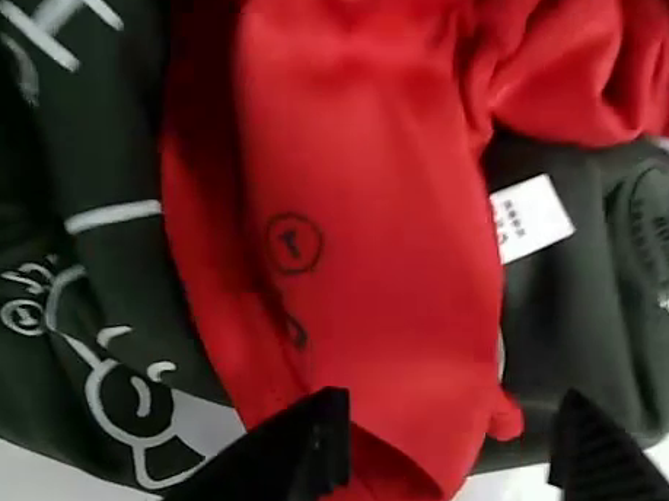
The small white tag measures 0.6in across.
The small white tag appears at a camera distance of 5.6in.
